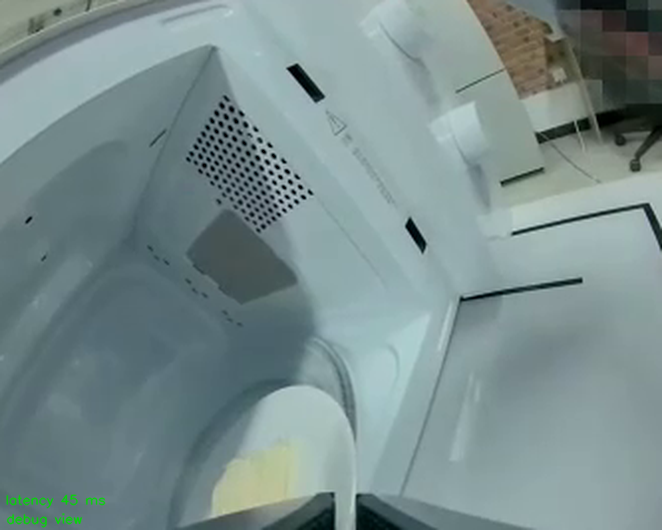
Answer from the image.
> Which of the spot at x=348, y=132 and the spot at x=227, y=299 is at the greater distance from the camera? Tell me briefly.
The spot at x=227, y=299, by depth.
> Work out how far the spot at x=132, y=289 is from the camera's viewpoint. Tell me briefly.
I'd say 26.7 cm.
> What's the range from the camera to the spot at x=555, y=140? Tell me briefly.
Approximately 163.3 cm.
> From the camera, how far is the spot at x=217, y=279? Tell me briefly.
Around 25.0 cm.
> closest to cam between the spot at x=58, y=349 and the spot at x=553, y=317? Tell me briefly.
The spot at x=553, y=317 is nearer.
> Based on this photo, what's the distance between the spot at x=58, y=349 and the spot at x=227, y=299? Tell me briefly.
Just about 16.5 cm.
